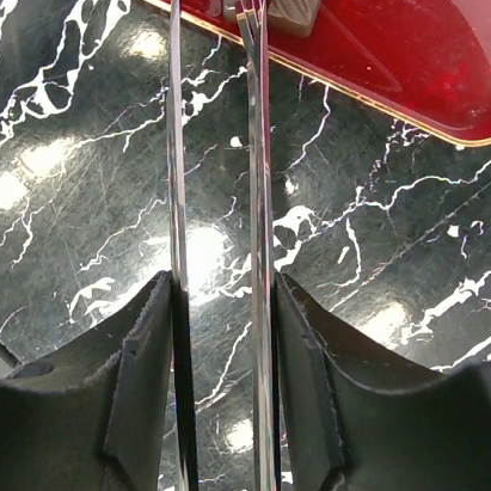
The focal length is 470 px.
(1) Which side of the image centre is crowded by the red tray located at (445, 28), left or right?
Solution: right
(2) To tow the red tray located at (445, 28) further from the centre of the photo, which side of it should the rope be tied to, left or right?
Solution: right
